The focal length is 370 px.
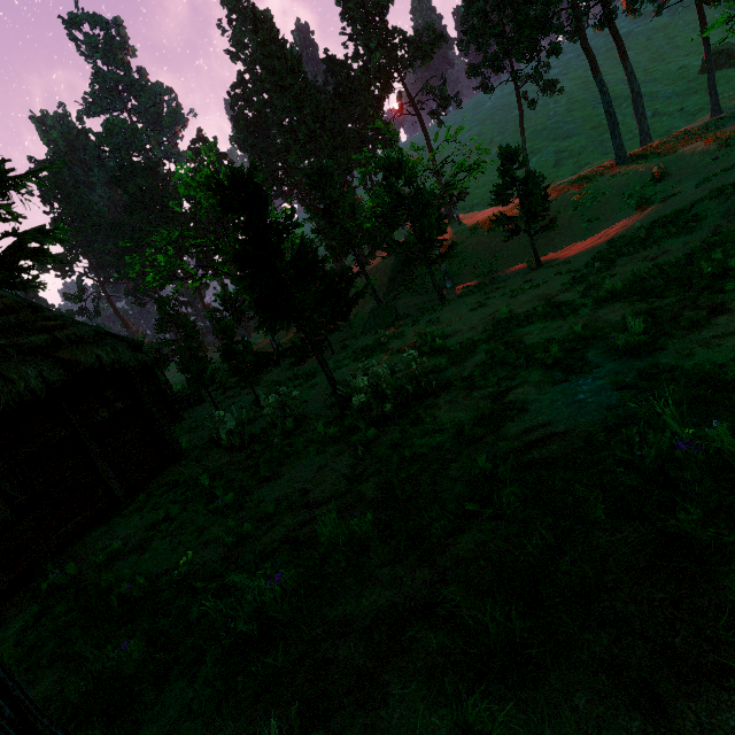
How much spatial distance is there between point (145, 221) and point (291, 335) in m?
31.8

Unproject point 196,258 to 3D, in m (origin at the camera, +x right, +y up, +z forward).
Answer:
(-26.05, 16.57, 56.12)

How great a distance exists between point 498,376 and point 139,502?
25.9 feet

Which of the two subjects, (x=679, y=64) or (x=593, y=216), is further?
(x=679, y=64)

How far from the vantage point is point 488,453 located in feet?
14.0

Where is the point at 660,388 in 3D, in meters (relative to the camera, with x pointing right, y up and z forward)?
(3.51, -0.25, 4.39)

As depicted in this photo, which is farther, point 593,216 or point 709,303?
point 593,216

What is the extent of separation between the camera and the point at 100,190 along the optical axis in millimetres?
66562

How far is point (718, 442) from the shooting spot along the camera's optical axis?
2.17m

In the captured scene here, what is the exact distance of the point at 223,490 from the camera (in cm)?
679

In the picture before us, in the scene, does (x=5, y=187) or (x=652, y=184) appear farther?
(x=652, y=184)

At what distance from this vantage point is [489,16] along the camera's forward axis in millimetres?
35656

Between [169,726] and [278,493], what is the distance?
13.0 ft

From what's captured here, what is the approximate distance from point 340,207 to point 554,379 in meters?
29.0

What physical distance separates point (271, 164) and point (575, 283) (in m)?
51.9

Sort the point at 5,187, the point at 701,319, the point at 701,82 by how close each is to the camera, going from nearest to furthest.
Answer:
the point at 5,187 < the point at 701,319 < the point at 701,82

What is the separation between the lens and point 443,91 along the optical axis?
4128cm

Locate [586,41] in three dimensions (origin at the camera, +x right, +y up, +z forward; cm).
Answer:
(1456, 2166, 2445)

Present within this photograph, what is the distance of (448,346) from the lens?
11250 mm

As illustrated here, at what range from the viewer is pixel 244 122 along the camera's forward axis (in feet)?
164

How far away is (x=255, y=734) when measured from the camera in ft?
6.01

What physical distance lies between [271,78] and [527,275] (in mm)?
47368

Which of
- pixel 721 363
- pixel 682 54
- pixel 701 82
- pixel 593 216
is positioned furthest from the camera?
pixel 682 54
